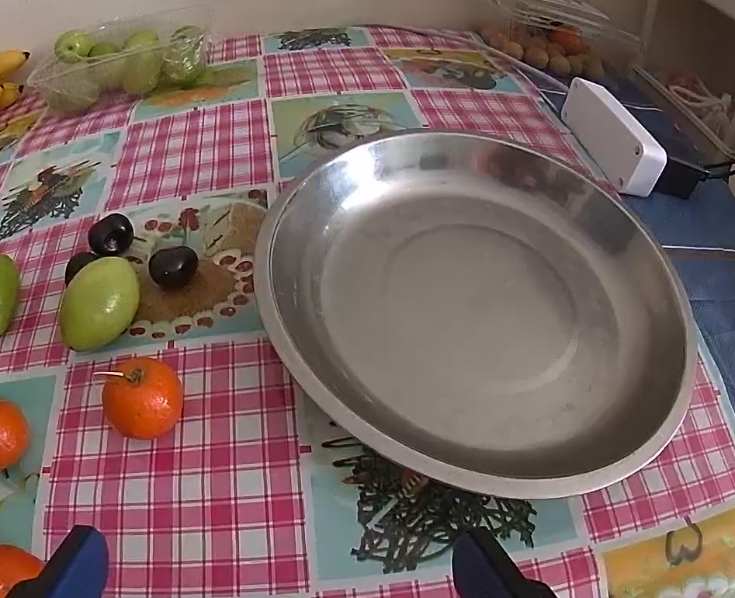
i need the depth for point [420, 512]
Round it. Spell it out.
eighteen centimetres

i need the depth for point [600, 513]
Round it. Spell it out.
eighteen centimetres

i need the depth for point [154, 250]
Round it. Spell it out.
twenty-seven centimetres

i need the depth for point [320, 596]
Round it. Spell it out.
sixteen centimetres

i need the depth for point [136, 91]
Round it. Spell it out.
forty centimetres

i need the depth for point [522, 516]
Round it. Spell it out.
eighteen centimetres

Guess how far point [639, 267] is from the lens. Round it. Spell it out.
twenty-six centimetres

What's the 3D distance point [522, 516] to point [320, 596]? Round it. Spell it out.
nine centimetres

